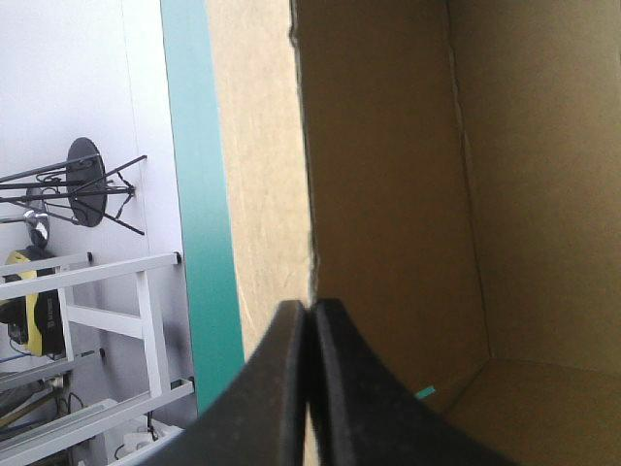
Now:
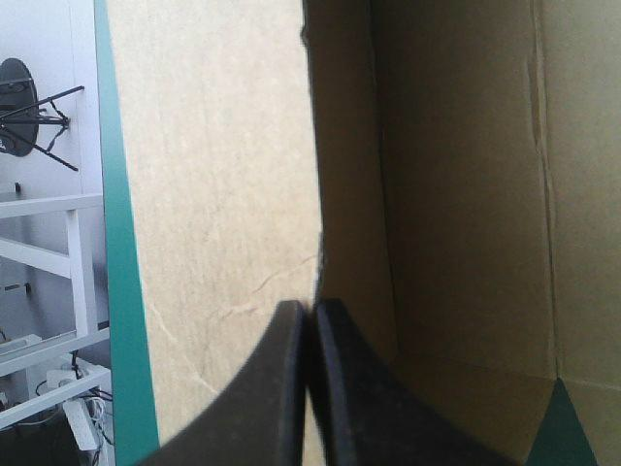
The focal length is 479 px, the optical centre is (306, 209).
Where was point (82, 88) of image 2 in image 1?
[145, 157]
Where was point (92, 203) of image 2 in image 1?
[162, 262]
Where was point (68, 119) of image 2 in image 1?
[133, 187]
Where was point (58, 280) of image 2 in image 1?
[131, 342]
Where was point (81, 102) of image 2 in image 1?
[145, 170]
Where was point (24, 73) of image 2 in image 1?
[93, 149]
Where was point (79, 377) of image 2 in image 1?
[155, 438]
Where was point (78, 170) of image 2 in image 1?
[144, 234]
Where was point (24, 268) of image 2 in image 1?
[98, 333]
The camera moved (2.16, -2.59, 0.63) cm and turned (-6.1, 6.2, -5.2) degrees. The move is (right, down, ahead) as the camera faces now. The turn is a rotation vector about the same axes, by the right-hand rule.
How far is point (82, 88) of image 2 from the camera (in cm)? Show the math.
Match in image 1: (145, 157)
Lens distortion: small
Corrected for the turn = (145, 157) rotated by (6.1, -6.2, 5.2) degrees = (89, 83)
Shift in x = 89 − 82 = 7 px, too small to triangulate
Depth by eye ≈ 213.3 cm
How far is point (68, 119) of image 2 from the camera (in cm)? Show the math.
Match in image 1: (133, 187)
Lens distortion: small
Corrected for the turn = (133, 187) rotated by (6.1, -6.2, 5.2) degrees = (74, 114)
Shift in x = 74 − 68 = 6 px, too small to triangulate
Depth by eye ≈ 224.8 cm
